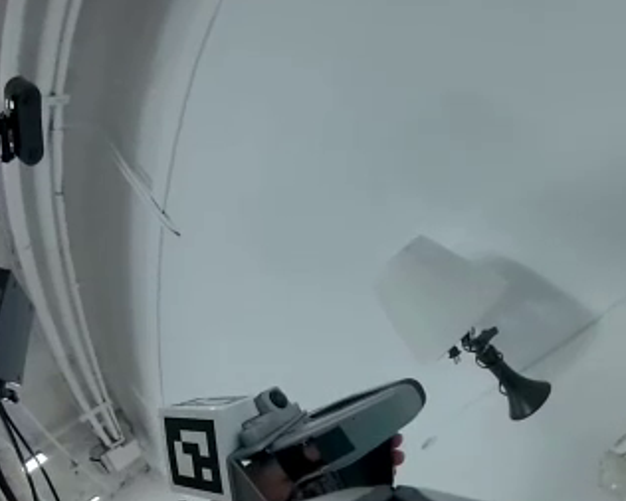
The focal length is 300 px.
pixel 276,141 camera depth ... 91.4 centimeters
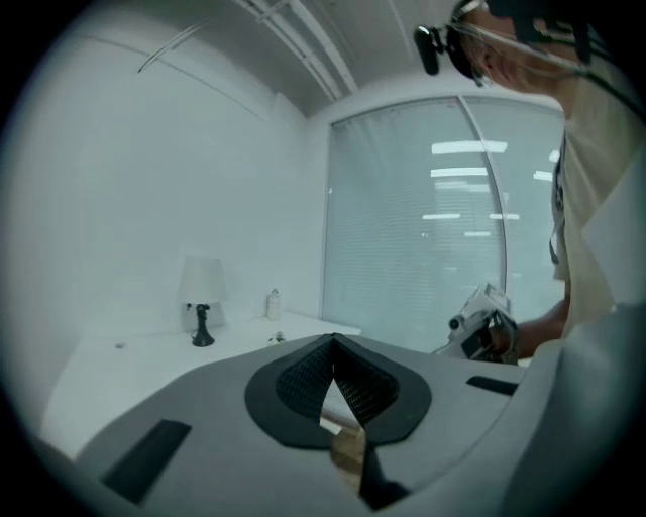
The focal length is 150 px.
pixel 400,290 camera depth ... 79.0 centimeters
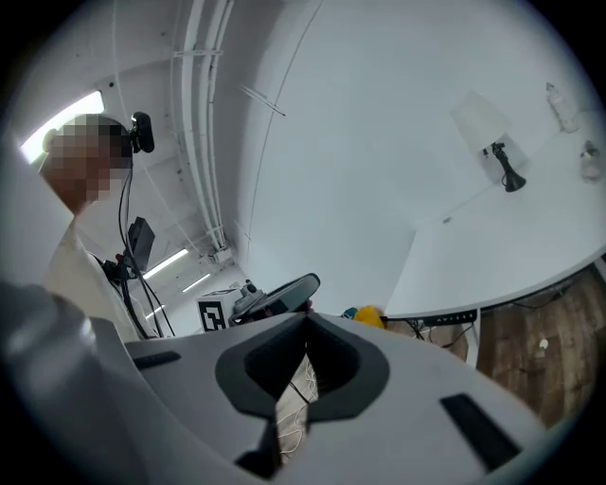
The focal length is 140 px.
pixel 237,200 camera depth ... 254.7 centimeters
